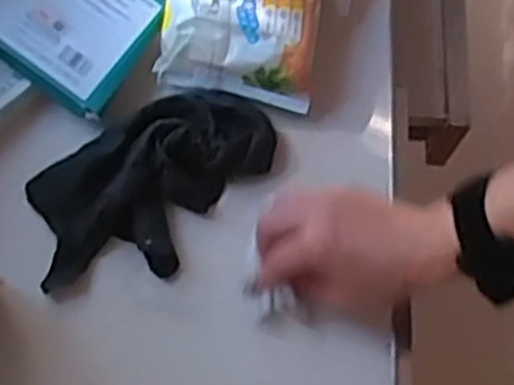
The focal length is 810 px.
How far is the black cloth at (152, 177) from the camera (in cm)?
55.4
